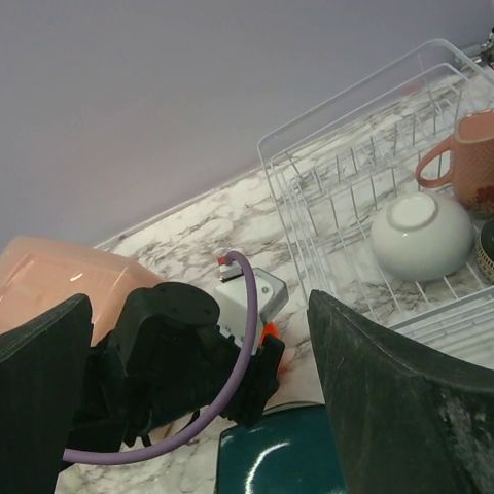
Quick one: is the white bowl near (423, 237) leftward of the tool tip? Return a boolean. false
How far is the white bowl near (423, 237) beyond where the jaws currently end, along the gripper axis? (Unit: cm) 22.0 centimetres ahead.
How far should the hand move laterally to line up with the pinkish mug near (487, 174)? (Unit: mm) Close to 312 millimetres to the right.
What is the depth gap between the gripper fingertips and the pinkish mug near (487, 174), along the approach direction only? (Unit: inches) About 10.5 inches.
